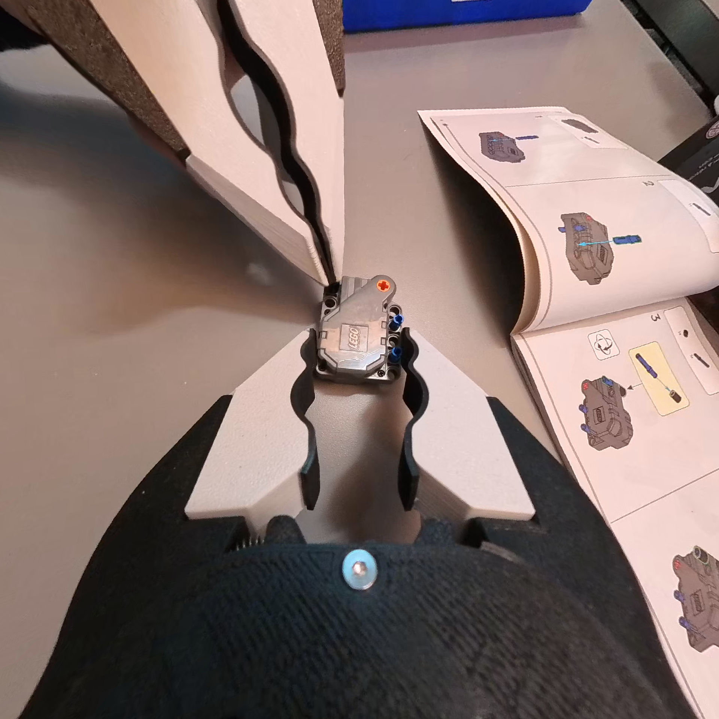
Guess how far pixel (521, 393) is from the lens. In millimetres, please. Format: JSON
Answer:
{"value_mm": 163}
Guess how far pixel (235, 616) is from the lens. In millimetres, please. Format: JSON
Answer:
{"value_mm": 45}
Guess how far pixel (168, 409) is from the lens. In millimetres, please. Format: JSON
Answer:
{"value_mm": 136}
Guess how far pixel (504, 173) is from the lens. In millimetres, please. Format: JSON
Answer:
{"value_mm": 174}
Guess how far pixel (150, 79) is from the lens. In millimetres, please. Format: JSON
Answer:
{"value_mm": 85}
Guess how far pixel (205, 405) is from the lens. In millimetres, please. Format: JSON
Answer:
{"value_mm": 138}
